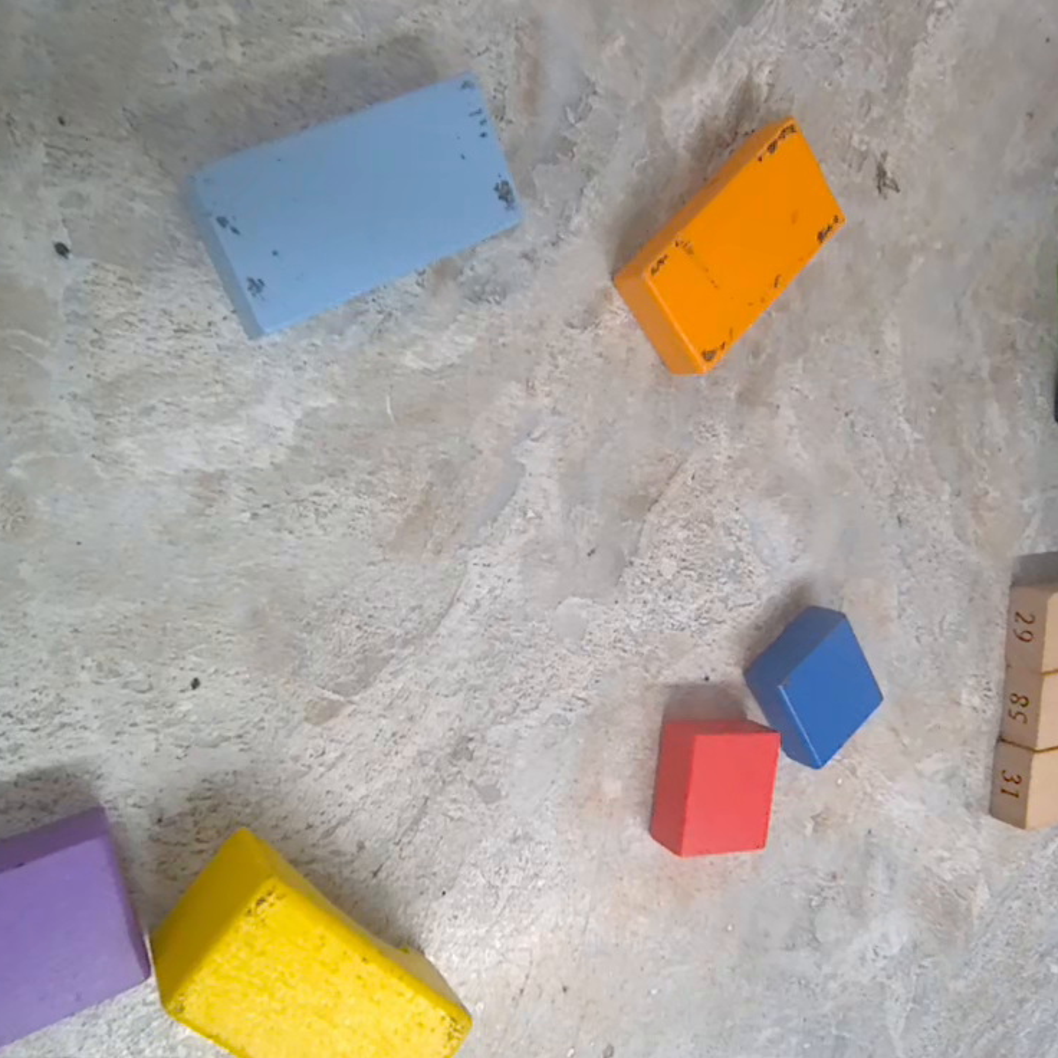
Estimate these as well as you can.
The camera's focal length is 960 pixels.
To approach the blue cube located at column 815, row 687 from the side facing the yellow brick located at column 279, row 981, do I come in from the right or left, in the camera view?
1) left 2) right
Answer: 1)
Sweeping your eyes across from the right edge, would the blue cube located at column 815, row 687 be seen after or before the midpoint?
1) before 2) after
Answer: 1)
Working up from the photo's lower edge, would the yellow brick located at column 279, row 981 be met later than the blue cube located at column 815, row 687?
1) yes 2) no
Answer: 2)
Suppose a robot must pull the yellow brick located at column 279, row 981, not push it, so it lines up with the image centre. Which side of the yellow brick located at column 279, row 981 should the gripper hold, left or right?
1) right 2) left
Answer: 1)
Rotating the picture 90 degrees counterclockwise, which would sit farther right, the blue cube located at column 815, row 687 or the yellow brick located at column 279, row 981?
1) the yellow brick 2) the blue cube
Answer: 1)
